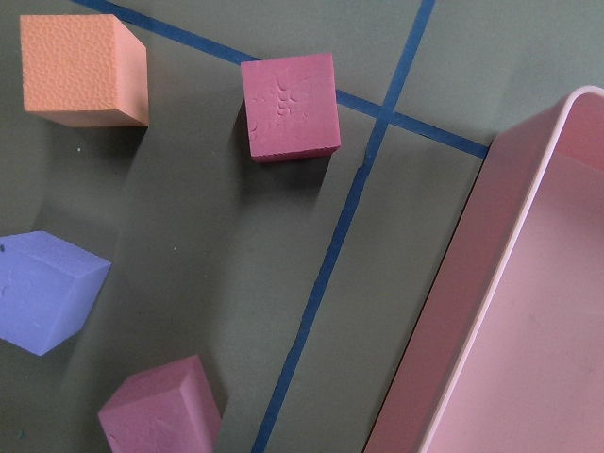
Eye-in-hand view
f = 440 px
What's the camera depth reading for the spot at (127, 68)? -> 29.7 cm.
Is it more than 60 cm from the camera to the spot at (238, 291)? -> No.
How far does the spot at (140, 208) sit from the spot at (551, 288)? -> 33.7 cm.
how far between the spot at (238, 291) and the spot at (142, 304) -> 7.7 cm.
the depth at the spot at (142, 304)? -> 34.7 cm.
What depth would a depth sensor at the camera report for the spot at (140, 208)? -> 34.2 cm.
